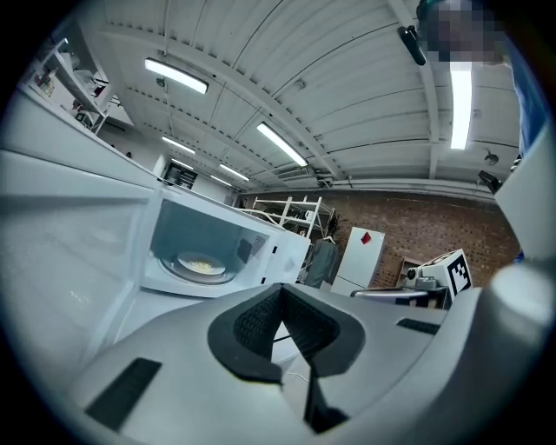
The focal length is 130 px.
From where this photo was taken, how far away is the spot at column 180, row 123 (m)? Number only.

2.49

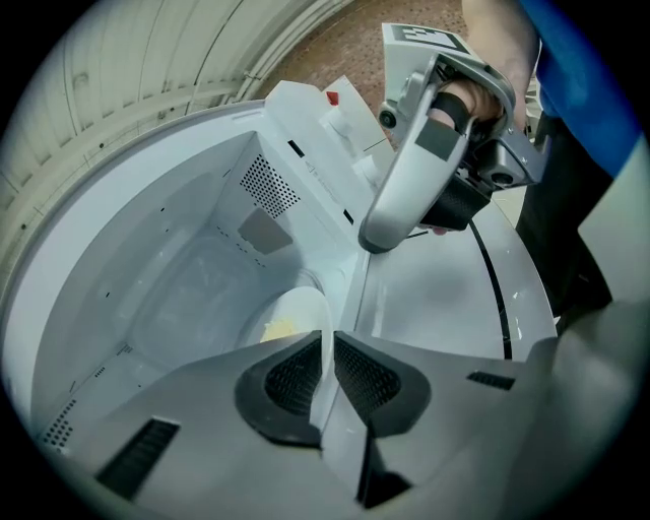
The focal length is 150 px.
From where this photo was taken, how far away is the spot at column 201, row 196 (m)? Number only.

0.14

